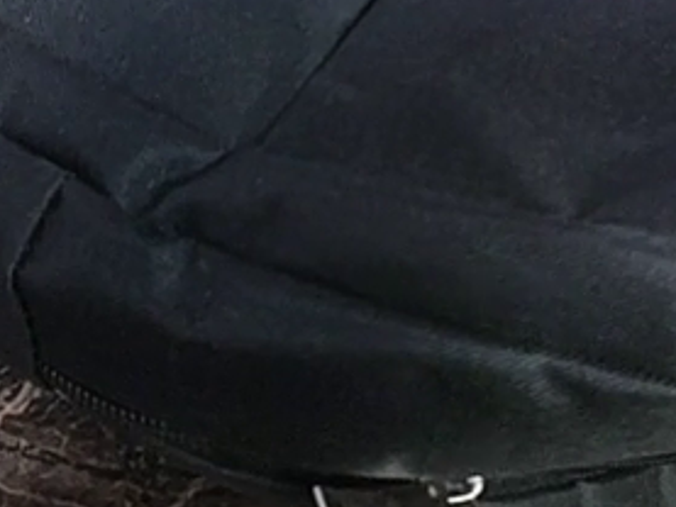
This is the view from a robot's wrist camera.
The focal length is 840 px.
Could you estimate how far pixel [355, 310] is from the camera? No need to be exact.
Approximately 0.10 metres.
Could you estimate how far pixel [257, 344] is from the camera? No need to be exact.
Approximately 0.10 metres.
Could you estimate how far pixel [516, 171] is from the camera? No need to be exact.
Approximately 0.11 metres.
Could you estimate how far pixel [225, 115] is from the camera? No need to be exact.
Approximately 0.12 metres.
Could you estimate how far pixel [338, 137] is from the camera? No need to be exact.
Approximately 0.11 metres.
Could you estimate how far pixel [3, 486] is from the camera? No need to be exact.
Approximately 0.18 metres.
